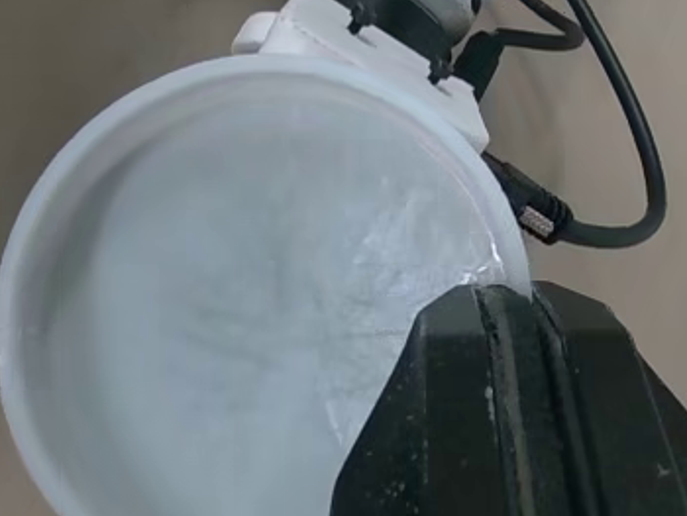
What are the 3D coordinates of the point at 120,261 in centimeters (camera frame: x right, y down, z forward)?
(-3.0, 0.0, 11.1)

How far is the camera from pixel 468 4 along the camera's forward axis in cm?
21.1

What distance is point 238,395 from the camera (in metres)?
0.114

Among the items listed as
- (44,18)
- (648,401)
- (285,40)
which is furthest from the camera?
(44,18)

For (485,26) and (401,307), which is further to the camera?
(485,26)

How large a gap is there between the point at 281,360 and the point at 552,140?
21.4 centimetres

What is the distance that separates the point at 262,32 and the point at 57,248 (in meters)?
0.098

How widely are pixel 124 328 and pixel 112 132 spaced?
0.027 m

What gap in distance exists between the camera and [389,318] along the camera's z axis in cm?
11.3

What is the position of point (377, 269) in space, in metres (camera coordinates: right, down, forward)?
(0.005, 0.002, 0.113)

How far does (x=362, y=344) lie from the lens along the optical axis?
0.372 ft

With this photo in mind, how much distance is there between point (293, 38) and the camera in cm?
17.3

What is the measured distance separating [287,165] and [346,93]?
1.3 centimetres

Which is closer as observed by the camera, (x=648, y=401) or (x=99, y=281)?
(x=648, y=401)

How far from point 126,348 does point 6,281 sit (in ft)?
0.058

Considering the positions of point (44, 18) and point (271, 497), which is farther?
point (44, 18)

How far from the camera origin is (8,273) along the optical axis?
0.342 ft

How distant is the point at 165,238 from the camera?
0.367 feet

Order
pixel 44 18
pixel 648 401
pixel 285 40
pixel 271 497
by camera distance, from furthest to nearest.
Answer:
1. pixel 44 18
2. pixel 285 40
3. pixel 271 497
4. pixel 648 401

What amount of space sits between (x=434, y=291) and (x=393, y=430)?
45 mm

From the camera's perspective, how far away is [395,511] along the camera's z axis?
6.2 centimetres

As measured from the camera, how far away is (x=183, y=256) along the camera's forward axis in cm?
11.3

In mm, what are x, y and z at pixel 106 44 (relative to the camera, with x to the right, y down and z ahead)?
(-72, -66, 246)
